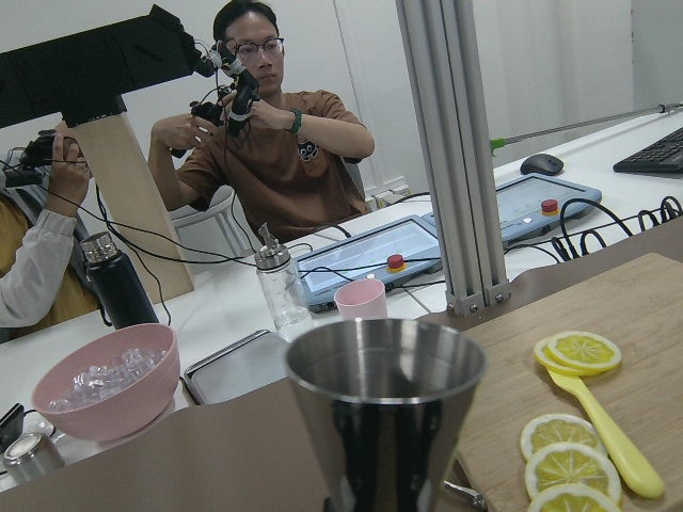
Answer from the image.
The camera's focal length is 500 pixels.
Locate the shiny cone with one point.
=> 384,410
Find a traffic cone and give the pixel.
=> not found
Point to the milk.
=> not in frame
